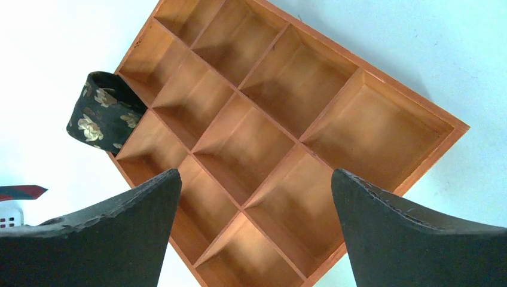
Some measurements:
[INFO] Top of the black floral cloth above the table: 9.1 centimetres
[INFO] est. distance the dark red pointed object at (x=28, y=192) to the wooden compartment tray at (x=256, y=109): 42.8 centimetres
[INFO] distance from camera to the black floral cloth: 29.5 centimetres
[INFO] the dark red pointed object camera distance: 43.4 centimetres
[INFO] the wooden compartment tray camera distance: 30.4 centimetres
